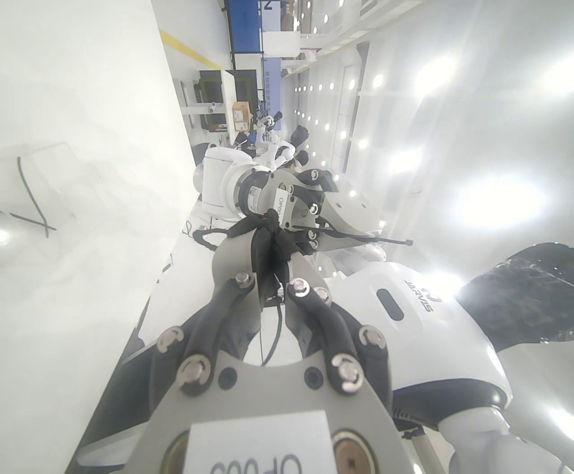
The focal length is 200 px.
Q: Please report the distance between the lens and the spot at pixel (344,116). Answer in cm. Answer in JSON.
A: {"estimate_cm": 561.6}
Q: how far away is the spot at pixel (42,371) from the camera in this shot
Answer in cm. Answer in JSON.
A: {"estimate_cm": 21.1}
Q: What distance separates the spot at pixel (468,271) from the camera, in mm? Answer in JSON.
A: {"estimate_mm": 3379}
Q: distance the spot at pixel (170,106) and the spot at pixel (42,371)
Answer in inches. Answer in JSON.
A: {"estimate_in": 24.4}
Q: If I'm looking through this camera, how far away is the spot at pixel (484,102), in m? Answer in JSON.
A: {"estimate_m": 2.894}
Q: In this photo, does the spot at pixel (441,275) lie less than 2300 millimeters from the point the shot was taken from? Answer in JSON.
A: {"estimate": false}
